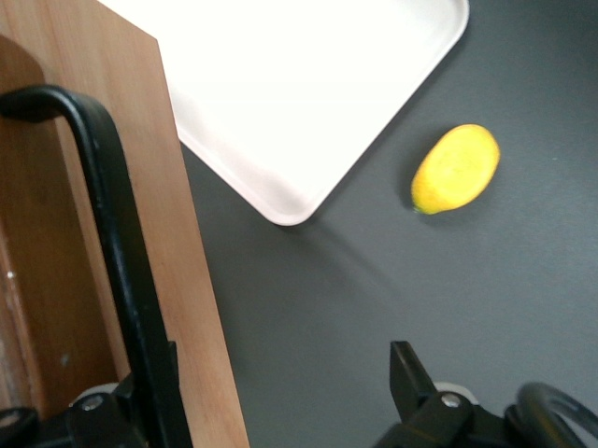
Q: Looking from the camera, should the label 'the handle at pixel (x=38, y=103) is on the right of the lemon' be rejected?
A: yes
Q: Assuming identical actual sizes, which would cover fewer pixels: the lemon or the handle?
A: the lemon
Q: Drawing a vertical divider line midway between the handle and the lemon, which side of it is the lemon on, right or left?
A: right
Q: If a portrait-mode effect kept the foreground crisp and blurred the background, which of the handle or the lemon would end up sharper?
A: the handle
